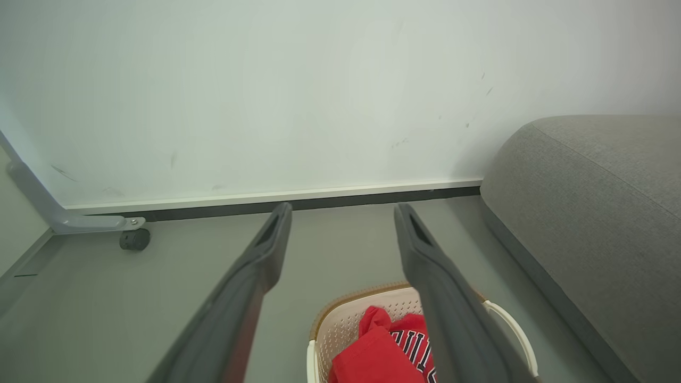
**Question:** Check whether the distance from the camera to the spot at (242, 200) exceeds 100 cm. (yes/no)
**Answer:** No

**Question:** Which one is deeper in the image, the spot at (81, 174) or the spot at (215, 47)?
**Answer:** The spot at (81, 174)

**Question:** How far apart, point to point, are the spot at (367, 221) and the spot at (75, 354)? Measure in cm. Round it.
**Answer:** 69 cm

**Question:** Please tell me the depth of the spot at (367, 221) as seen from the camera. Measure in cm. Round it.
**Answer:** 75 cm

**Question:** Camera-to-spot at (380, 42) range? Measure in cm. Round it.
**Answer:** 53 cm

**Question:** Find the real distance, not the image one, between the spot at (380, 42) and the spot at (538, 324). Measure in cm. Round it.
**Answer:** 69 cm

